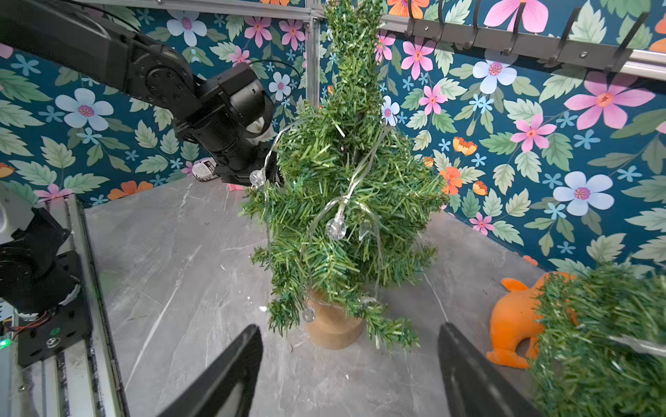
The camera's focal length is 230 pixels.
1. pointing line of jaws within 0.016 m of the tree near column 343, row 148
1) No
2) Yes
1) No
2. Forward gap along the approach axis between gripper tips and the tan pot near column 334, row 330?
1) 0.171 m
2) 0.287 m
1) 0.171 m
3. how far in front of the tool tip is the orange toy near column 514, row 326, along the approach
1) 0.517 m
2) 0.320 m
3) 0.198 m
3) 0.198 m
